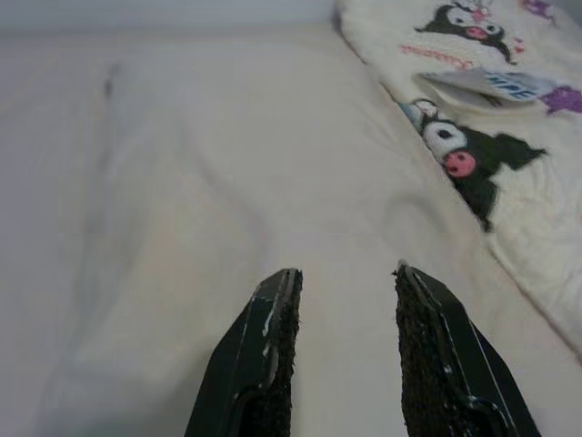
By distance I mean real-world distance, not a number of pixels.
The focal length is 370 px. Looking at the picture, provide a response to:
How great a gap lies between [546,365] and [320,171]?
12.76 inches

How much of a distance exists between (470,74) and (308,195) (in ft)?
1.76

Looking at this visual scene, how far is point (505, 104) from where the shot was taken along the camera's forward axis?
620 millimetres

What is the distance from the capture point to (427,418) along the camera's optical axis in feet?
0.25

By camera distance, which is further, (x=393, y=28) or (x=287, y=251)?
(x=393, y=28)

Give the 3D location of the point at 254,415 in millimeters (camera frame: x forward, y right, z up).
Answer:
(66, -7, -35)

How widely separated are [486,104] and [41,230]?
66.3cm

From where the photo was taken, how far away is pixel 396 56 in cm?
69.5

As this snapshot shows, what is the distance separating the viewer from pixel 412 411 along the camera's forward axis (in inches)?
3.40

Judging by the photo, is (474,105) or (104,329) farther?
(474,105)

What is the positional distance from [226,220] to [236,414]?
0.722 ft

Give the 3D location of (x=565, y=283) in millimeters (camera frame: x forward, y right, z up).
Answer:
(429, 313, -74)

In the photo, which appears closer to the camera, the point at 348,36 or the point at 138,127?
the point at 138,127

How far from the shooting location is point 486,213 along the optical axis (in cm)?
49.6

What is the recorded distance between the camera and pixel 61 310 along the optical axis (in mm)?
359

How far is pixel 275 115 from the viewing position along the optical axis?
365 millimetres

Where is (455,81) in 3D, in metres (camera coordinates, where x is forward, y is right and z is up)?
(0.638, 0.277, 0.239)

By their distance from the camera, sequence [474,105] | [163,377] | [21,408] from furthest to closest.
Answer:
[474,105], [21,408], [163,377]

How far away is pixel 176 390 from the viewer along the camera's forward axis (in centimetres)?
21.5

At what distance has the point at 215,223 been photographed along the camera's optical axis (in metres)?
0.28

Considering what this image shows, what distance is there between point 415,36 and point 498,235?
0.47 meters

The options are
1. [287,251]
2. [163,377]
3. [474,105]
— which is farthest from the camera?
[474,105]
